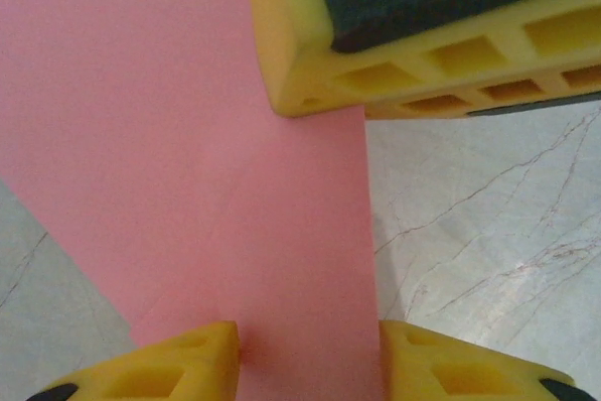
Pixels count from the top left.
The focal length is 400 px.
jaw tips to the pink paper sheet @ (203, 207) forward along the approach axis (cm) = 2.6
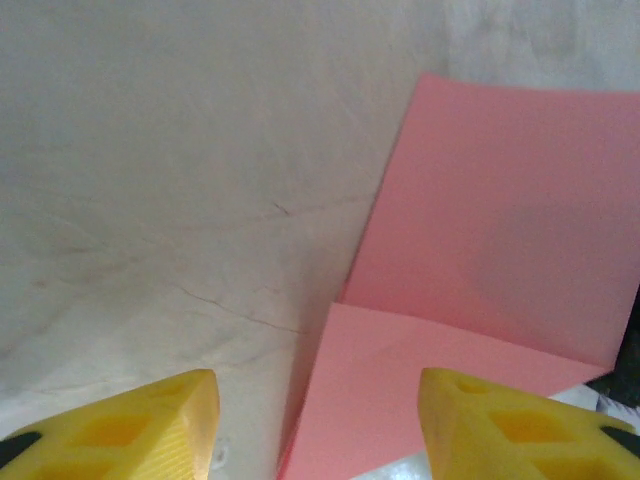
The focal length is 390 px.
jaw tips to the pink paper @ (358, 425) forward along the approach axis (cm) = 4.1
